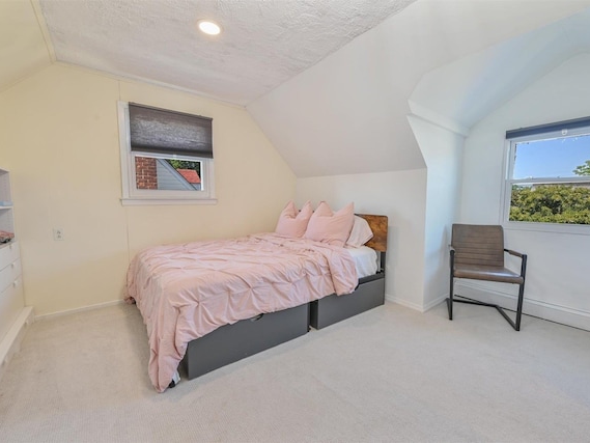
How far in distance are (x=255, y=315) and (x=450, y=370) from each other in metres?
1.40

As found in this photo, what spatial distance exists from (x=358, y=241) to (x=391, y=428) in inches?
71.3

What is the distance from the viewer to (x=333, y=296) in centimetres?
247

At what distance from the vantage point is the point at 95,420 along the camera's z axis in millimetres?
1418

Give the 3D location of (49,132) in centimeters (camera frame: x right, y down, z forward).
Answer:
(-224, -81, 246)

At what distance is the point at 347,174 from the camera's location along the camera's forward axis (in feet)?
11.5

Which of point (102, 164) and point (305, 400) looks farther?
point (102, 164)

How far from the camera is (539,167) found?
8.88 feet

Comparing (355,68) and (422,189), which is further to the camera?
(422,189)

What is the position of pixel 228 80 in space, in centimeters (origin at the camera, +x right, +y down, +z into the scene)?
(-69, -146, 279)

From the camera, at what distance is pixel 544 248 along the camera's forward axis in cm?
265

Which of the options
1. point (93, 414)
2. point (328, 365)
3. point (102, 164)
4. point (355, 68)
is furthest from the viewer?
point (102, 164)

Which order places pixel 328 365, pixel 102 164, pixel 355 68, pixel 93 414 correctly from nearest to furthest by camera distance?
pixel 93 414 → pixel 328 365 → pixel 355 68 → pixel 102 164

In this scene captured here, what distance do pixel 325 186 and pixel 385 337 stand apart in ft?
7.13

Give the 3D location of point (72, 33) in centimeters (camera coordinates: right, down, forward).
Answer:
(-166, -140, 201)

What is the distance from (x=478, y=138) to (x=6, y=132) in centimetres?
461

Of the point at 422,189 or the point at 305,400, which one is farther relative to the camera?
the point at 422,189

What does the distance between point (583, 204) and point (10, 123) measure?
5.13 metres

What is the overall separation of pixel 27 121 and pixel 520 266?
4932mm

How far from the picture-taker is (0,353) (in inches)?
68.4

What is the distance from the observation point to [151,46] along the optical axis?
85.1 inches

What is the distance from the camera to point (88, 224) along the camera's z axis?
268 centimetres

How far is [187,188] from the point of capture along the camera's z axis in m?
3.26
